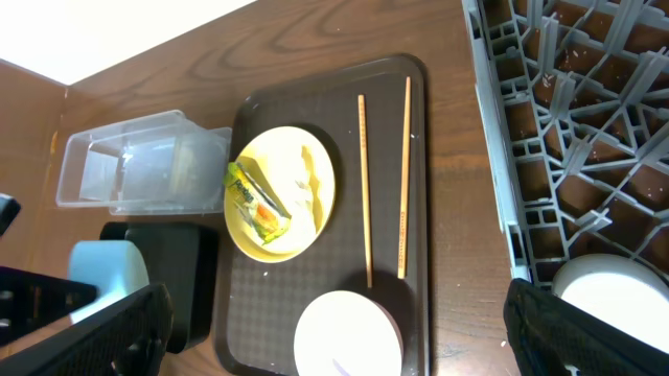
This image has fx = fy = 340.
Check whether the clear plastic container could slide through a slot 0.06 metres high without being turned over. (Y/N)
N

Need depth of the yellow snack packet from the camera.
0.466 metres

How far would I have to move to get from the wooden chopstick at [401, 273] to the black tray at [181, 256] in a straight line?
0.369 metres

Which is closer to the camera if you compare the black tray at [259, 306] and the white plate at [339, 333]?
The white plate

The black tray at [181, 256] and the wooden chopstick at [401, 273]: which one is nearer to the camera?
The wooden chopstick

